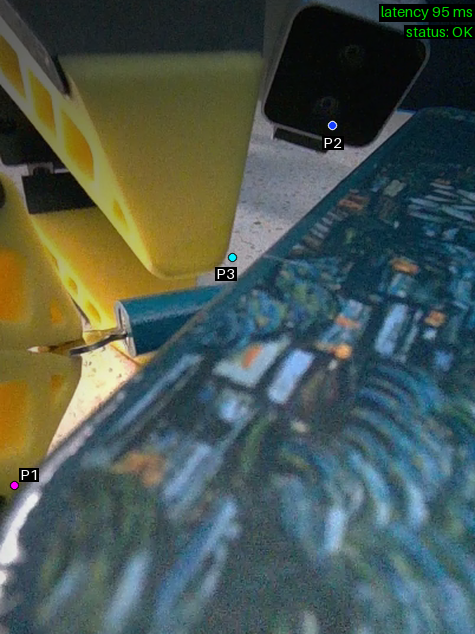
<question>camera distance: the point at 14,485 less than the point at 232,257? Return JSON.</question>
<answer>{"value": true}</answer>
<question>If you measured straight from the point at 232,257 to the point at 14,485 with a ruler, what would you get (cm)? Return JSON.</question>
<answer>{"value_cm": 15.7}</answer>
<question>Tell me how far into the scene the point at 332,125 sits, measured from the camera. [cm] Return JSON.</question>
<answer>{"value_cm": 16.8}</answer>
